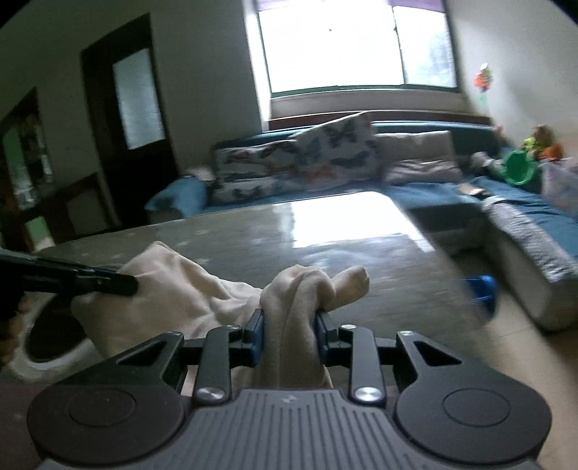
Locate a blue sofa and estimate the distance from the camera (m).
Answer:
(426, 192), 1.381 m

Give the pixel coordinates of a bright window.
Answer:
[332,46]

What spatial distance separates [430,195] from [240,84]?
1554 millimetres

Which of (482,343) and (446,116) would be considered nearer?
(482,343)

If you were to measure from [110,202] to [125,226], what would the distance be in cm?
30.2

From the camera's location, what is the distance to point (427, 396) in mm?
50

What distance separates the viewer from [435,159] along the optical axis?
1614 mm

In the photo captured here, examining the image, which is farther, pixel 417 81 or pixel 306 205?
pixel 417 81

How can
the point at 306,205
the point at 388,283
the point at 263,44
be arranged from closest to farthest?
the point at 388,283, the point at 306,205, the point at 263,44

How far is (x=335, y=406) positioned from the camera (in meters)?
0.050

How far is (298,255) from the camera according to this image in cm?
39.5

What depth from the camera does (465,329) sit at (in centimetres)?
22.2

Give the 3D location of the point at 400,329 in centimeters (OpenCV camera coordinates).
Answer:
(11.2, 7.9, 24.5)

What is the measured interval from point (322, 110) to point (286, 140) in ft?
2.931

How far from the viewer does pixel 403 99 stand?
218.7 cm

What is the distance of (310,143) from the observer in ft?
5.580

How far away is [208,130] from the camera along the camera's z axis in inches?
75.43

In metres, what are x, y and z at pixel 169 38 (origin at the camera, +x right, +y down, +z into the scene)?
(-0.961, -1.712, 1.489)

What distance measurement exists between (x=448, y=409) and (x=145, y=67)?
2.984 metres
